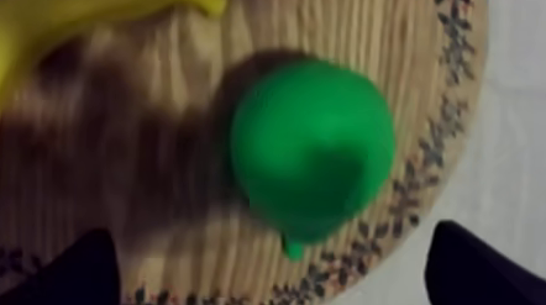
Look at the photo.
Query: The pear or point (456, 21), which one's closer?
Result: pear
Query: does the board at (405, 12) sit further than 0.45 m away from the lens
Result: nope
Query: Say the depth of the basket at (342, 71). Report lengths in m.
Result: not in frame
